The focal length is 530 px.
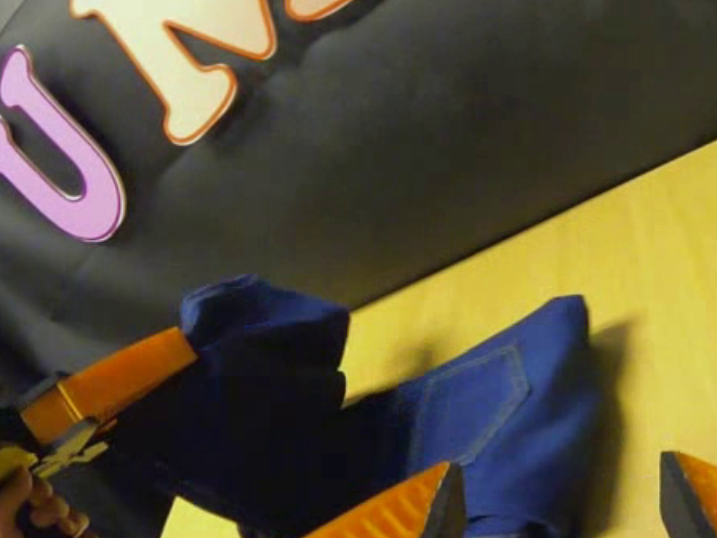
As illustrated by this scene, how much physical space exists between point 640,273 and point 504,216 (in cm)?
19.4

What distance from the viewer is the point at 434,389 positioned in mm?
383

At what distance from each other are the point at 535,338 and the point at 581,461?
105 millimetres

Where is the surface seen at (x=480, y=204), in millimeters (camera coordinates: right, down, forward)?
(133, -81, 555)

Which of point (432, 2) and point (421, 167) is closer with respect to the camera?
point (432, 2)

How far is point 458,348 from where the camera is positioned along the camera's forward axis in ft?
1.676

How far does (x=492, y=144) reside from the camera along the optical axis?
506mm

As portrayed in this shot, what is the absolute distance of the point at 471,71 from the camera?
46.1 cm

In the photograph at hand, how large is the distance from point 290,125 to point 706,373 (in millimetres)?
487

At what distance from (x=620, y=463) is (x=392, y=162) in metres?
0.406

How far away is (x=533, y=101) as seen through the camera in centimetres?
46.2

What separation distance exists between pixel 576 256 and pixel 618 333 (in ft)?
0.450

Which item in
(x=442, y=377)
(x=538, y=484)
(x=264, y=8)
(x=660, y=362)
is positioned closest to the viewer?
(x=538, y=484)

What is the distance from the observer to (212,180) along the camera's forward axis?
2.080 ft

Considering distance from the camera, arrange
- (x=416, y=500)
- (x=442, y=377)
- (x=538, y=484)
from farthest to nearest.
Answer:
(x=442, y=377), (x=538, y=484), (x=416, y=500)

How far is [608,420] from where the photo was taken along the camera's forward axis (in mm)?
310

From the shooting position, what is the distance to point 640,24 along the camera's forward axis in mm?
382

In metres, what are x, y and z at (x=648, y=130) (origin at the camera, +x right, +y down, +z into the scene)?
(0.285, -0.162, 0.445)

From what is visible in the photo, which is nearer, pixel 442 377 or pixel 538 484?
pixel 538 484

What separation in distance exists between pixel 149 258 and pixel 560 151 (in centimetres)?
60.8

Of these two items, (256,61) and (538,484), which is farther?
(256,61)

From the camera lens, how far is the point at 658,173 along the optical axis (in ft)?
1.542

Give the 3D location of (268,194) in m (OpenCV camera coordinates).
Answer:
(-0.114, -0.099, 0.625)
